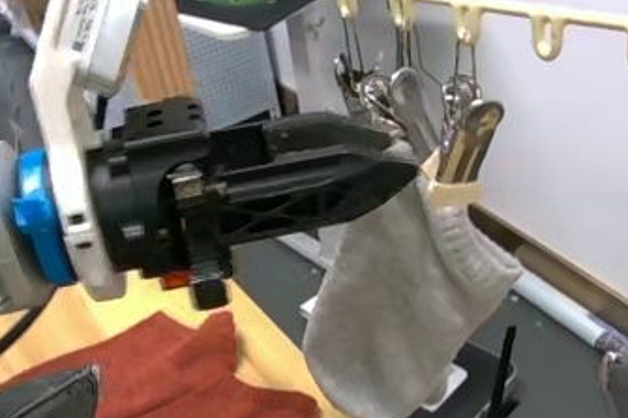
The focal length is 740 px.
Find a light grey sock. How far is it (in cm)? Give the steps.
Position in the image: (415, 280)
Endpoints: (336, 259), (458, 350)
Apparent size = sqrt((458 - 336)^2 + (350 - 259)^2) = 152 px
True size: about 7.4 cm
Depth = focal length * true size / apparent size = 740 * 7.4 / 152 = 36.0 cm
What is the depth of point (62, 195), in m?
0.245
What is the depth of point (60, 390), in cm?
9.0
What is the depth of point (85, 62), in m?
0.235
